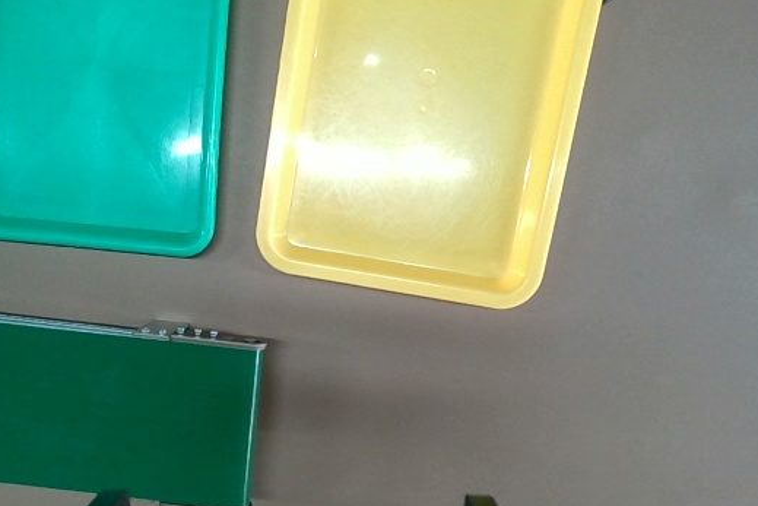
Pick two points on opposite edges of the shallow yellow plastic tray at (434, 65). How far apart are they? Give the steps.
Physical span: about 26.1 cm
Edges: (278, 87), (571, 131)
Span in pixels = sqrt((571 - 278)^2 + (131 - 87)^2) = 296 px
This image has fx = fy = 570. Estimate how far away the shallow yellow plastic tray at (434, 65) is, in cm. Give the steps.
Depth = focal length * physical span / span in pixels = 570 * 26.1 / 296 = 50.3 cm
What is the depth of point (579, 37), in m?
0.484
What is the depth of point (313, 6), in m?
0.501
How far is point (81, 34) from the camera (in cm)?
51.8
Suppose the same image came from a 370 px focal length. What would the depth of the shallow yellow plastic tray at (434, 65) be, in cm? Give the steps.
Depth = focal length * physical span / span in pixels = 370 * 26.1 / 296 = 32.6 cm
